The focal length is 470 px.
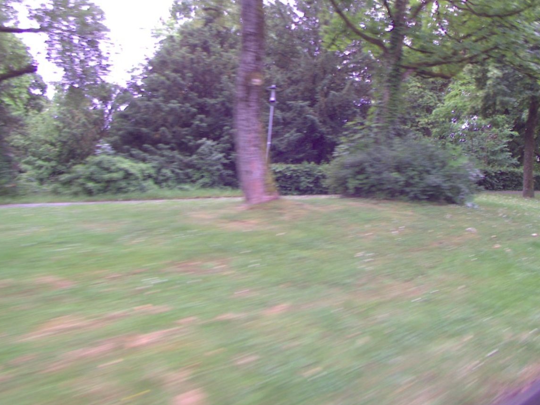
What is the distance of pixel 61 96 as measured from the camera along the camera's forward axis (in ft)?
59.4

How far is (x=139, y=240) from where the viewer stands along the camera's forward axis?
19.2 feet

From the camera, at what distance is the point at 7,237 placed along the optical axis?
5539 millimetres

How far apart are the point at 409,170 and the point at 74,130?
22861mm

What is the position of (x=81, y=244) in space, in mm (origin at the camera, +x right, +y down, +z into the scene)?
(-2199, 465, 5507)

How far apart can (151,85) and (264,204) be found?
14406mm

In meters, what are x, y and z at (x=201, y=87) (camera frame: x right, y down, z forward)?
(-3.08, -5.02, 20.83)

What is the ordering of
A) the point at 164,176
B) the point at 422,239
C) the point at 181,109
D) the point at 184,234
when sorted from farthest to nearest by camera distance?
the point at 181,109
the point at 164,176
the point at 422,239
the point at 184,234

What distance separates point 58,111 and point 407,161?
26.7m

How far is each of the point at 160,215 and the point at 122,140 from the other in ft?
46.1

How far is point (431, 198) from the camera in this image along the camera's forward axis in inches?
389

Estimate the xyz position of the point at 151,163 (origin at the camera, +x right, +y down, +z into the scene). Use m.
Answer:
(-4.55, -1.46, 17.97)

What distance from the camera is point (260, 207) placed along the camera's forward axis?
7926 mm

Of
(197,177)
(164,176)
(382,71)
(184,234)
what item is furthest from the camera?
(197,177)

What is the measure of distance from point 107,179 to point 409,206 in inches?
433

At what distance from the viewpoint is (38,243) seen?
5.42 metres

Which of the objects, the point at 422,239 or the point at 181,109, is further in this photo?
the point at 181,109

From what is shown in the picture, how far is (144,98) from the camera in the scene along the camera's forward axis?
749 inches

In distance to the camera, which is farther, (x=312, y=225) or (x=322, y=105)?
(x=322, y=105)

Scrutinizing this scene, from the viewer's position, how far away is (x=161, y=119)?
19.6 meters

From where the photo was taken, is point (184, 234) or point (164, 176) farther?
point (164, 176)

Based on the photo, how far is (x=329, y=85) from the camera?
22726 mm

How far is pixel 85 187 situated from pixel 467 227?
42.4 feet
